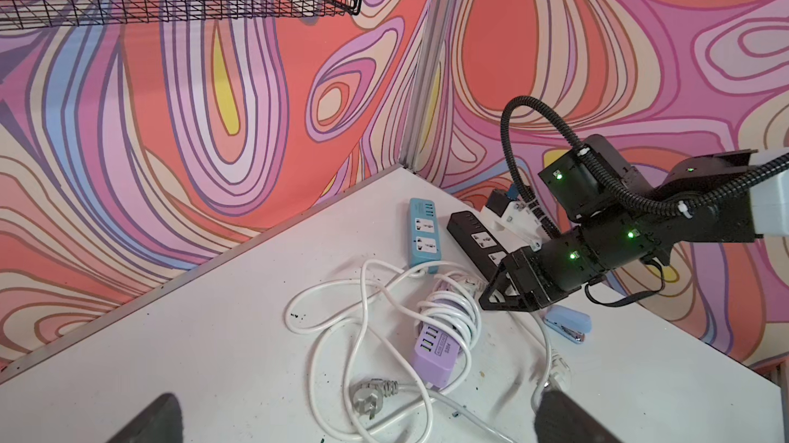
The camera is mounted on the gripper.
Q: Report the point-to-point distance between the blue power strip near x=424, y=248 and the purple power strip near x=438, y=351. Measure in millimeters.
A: ~212 mm
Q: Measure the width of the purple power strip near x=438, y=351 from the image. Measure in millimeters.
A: ~49 mm
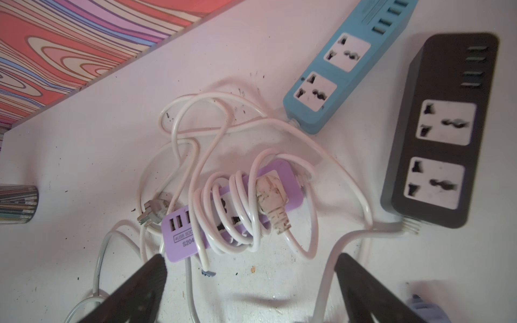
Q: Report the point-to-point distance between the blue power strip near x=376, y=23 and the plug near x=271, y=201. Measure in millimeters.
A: ~220 mm
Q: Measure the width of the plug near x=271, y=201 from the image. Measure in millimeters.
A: ~26 mm
